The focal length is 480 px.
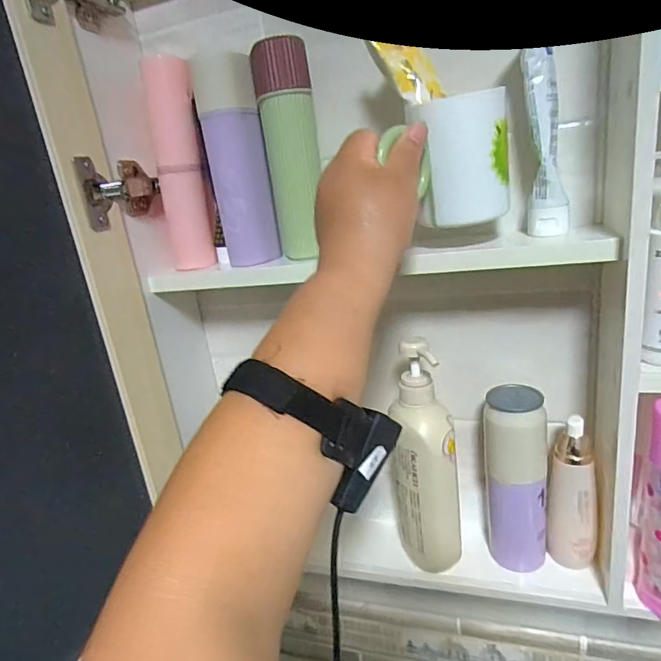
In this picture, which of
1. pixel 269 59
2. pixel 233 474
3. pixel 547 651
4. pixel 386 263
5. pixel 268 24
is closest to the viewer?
pixel 233 474

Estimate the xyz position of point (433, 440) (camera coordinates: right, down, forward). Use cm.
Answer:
(9.8, 10.5, 46.0)

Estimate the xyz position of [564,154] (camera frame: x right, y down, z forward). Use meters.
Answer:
(0.210, -0.158, 0.434)

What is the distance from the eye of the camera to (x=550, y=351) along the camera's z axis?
1.636 feet

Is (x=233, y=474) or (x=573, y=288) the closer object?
(x=233, y=474)

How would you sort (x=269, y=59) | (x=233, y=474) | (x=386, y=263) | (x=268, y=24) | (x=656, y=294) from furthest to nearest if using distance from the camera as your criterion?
(x=268, y=24), (x=269, y=59), (x=656, y=294), (x=386, y=263), (x=233, y=474)

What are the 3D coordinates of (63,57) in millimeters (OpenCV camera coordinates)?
(-226, -231, 408)

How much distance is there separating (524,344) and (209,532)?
39.0cm

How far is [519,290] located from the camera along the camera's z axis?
0.492 m

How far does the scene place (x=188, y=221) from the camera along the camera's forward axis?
1.676 ft

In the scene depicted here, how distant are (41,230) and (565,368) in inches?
19.98

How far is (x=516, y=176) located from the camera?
0.444 meters

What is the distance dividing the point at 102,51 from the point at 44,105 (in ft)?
0.349

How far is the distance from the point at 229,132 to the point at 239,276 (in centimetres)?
14.3

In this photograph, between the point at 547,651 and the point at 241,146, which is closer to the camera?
the point at 241,146

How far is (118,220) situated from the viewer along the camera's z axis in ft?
1.533

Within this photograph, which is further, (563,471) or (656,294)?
(563,471)

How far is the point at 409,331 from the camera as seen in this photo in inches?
20.79

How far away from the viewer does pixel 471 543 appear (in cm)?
54.5

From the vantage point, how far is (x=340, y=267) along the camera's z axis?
0.315m

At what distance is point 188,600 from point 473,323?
1.298ft

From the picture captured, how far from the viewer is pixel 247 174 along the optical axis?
0.468 meters

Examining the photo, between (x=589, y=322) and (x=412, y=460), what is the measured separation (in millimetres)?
221
